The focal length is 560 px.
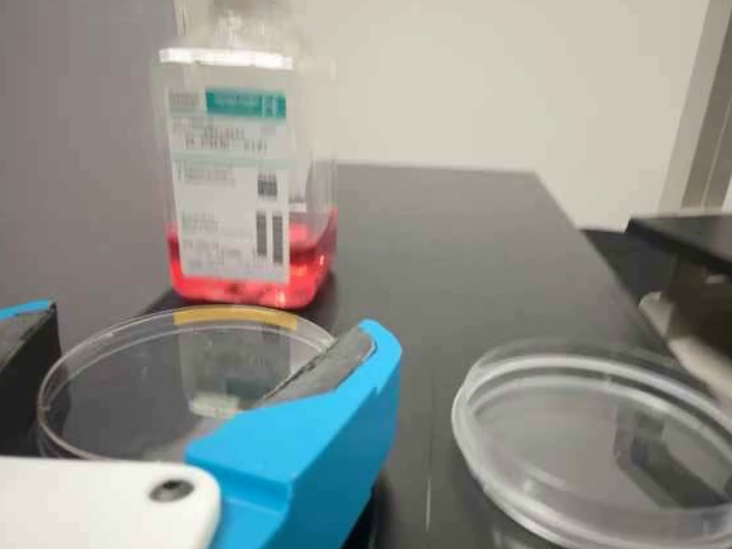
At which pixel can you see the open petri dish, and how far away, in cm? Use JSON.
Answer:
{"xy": [613, 446], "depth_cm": 18.5}

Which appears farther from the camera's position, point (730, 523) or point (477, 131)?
point (477, 131)

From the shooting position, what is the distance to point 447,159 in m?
1.045

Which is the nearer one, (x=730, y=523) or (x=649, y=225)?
(x=730, y=523)

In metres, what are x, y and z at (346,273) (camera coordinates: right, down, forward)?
(-0.012, 0.000, 0.335)

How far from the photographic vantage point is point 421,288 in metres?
0.317

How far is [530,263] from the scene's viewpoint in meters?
0.358

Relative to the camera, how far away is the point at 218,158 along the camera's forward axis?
26.2 centimetres

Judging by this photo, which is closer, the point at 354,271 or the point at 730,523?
the point at 730,523

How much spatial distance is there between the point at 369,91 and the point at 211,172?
0.814 meters

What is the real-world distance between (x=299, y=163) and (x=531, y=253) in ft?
0.614

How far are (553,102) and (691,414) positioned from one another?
0.885 m

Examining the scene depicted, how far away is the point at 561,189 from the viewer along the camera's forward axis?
3.392ft

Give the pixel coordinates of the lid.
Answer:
[134, 382]

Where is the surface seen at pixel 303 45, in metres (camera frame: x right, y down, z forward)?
(-0.029, -0.108, 0.270)

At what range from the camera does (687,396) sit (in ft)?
0.641

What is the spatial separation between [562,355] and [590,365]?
0.011 metres

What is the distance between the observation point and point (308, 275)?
11.15 inches

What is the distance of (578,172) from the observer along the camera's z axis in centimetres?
101.9
